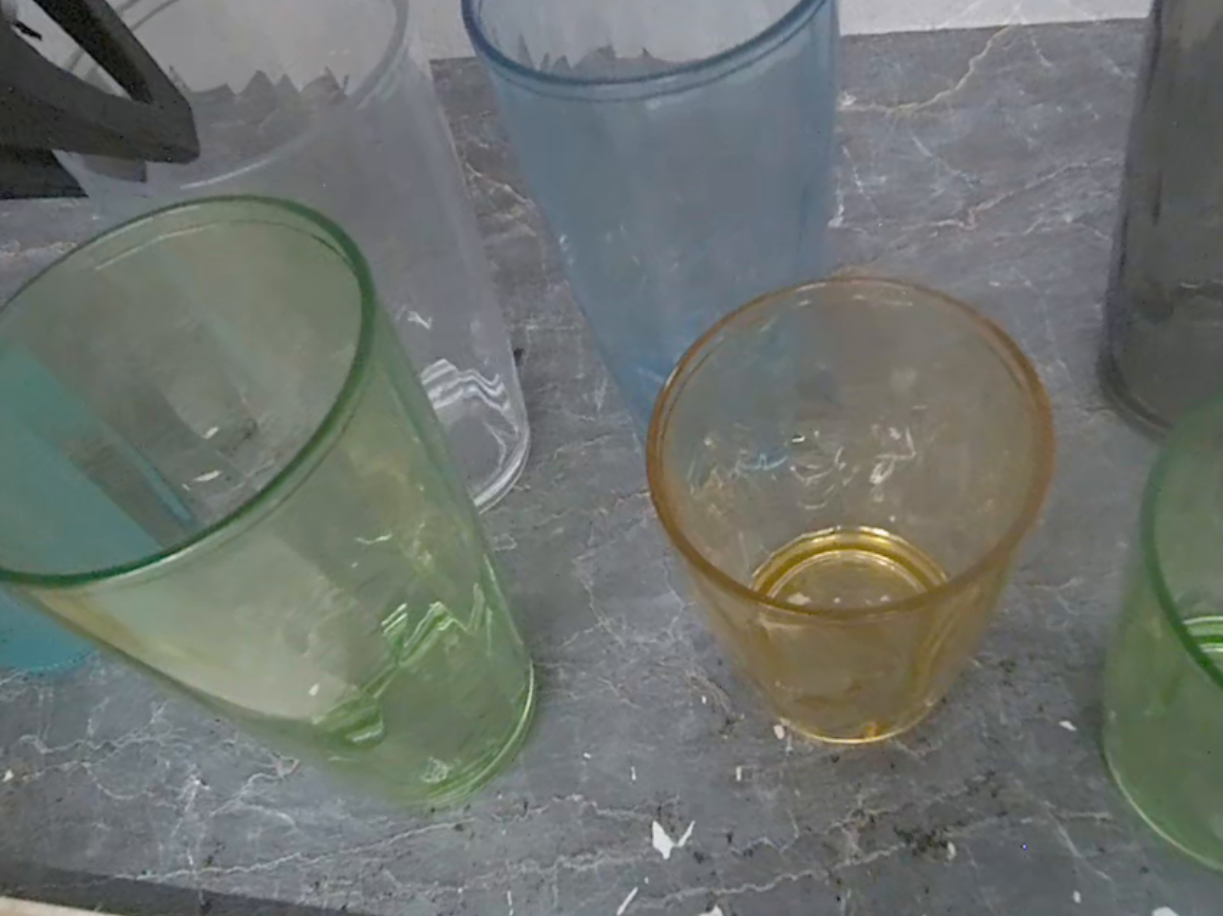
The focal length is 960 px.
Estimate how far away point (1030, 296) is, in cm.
32.9
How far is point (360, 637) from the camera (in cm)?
18.8
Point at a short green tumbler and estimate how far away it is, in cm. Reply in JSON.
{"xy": [185, 452], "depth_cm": 20.9}
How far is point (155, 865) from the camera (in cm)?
27.6
